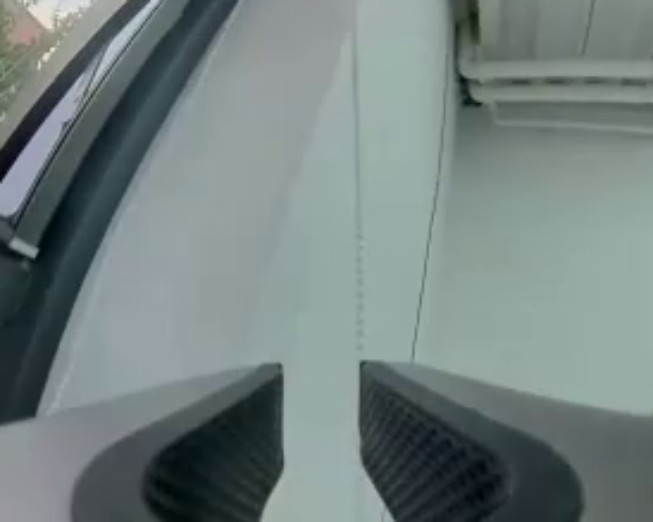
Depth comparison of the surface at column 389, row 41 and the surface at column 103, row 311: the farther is the surface at column 389, row 41.
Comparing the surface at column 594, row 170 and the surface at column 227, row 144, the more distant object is the surface at column 594, row 170.
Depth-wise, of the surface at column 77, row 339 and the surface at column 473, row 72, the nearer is the surface at column 77, row 339.
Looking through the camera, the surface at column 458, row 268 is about 170.3 centimeters away.
